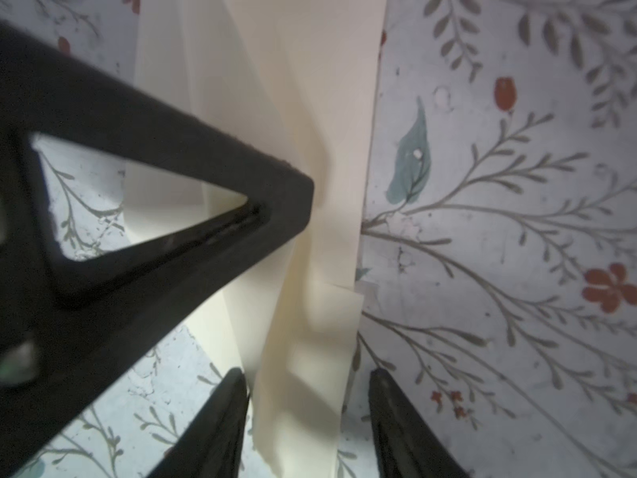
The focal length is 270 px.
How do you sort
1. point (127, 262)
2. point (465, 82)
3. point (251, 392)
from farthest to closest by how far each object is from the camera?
point (251, 392)
point (465, 82)
point (127, 262)

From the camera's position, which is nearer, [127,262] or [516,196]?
[127,262]

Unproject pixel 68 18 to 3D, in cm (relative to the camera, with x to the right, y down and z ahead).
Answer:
(-10.9, -9.0, 11.0)

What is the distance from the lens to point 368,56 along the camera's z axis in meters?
0.089

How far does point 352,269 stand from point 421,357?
0.037 meters

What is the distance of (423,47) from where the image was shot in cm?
8.6

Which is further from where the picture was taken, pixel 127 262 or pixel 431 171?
pixel 431 171

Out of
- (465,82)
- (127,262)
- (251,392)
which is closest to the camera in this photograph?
(127,262)

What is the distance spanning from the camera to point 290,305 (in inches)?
4.00

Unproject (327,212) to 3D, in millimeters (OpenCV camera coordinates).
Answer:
(3, -9, 96)

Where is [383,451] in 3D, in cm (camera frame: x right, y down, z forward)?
(2.0, 6.0, 8.3)

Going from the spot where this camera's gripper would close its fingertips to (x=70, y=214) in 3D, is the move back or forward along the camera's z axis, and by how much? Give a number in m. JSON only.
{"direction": "forward", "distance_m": 0.024}

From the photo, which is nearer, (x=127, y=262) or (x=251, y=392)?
(x=127, y=262)

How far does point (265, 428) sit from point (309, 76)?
5.03 inches

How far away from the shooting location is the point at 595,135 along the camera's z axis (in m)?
0.080

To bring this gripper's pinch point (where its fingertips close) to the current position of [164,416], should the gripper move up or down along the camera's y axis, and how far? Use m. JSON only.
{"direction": "down", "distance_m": 0.027}

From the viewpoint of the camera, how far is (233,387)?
8.3 cm

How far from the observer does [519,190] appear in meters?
0.085

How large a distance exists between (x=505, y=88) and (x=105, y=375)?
0.403ft

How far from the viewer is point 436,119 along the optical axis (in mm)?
87

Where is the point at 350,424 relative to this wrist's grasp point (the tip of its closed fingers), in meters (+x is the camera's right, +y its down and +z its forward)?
(0.016, 0.017, 0.007)

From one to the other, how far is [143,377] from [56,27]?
151mm

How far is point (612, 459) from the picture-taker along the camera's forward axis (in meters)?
0.087

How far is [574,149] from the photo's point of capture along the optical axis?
0.266 feet

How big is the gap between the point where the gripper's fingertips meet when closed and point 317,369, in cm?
0.8

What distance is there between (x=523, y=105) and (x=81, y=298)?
12.6 cm

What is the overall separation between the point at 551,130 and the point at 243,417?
0.428 feet
